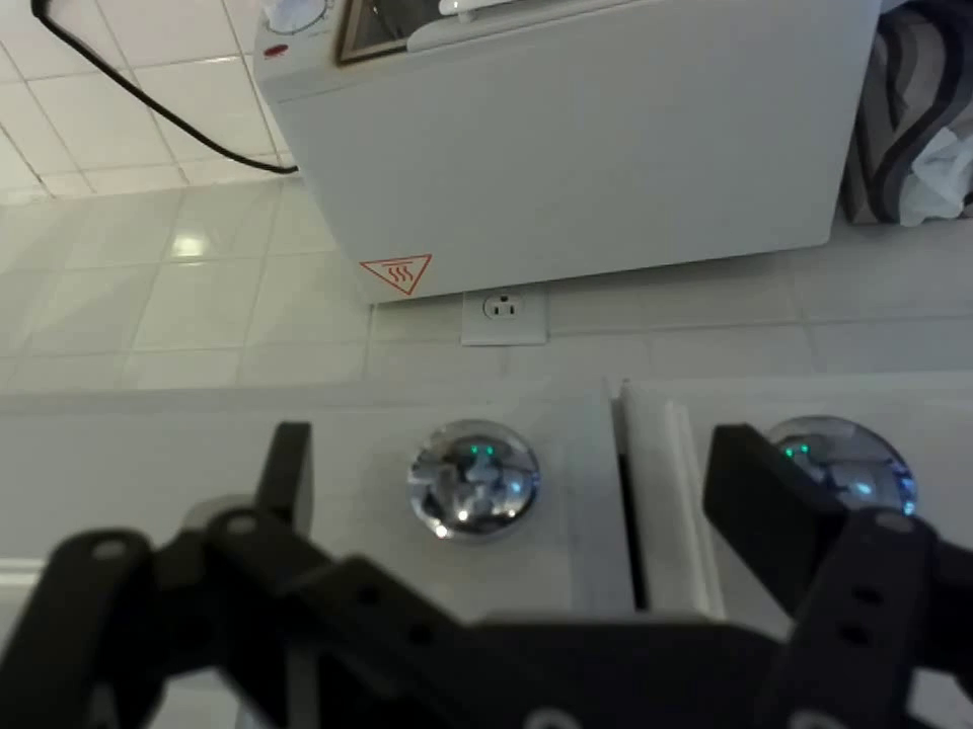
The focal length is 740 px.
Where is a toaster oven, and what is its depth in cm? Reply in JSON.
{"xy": [576, 152], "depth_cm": 49.0}
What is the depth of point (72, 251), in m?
0.797
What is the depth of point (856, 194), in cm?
59.5
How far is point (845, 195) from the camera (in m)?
0.607
